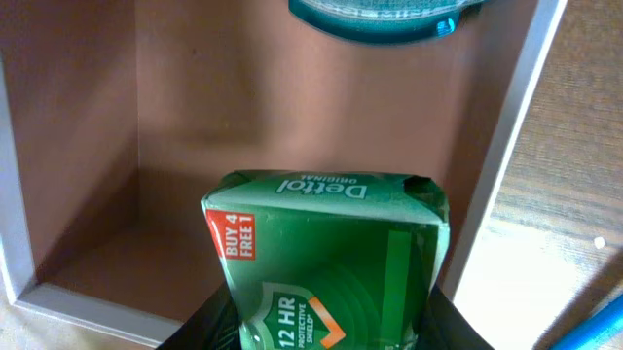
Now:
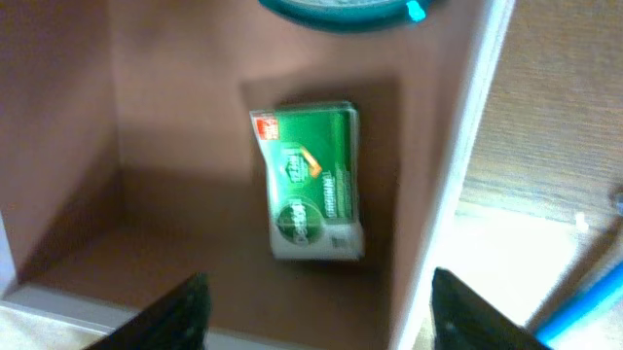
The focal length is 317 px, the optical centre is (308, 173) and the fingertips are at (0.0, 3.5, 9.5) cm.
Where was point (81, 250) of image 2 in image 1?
[94, 252]
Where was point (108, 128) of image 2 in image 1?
[128, 130]
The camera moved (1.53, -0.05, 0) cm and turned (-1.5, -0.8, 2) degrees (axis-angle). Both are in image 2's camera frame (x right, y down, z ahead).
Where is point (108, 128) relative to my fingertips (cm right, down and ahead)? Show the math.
Match in image 1: (128, 130)
Lens distortion: small
Corrected for the turn = (128, 130) rotated by (1.5, 0.8, -2) degrees = (132, 128)
Shift in x = 132 - 108 = 24 px
Pixels from centre = 132 - 308 = -176 px
Depth = (focal length × move right - pixels from centre × move ahead) / shift = (317 × 1.53 - (-176) × 0) / 24 = (485.01 - 0) / 24 = 485.01 / 24 = 20.2 cm
Right of the camera ≈ -12.9 cm
Down from the camera ≈ -2.9 cm
From the fingertips = (right, down, depth) - fingertips = (-12.9, -2.9, 20.2) - (0.0, 3.5, 9.5) = (-12.9, -6.4, 10.7) cm
Between the fingers? no
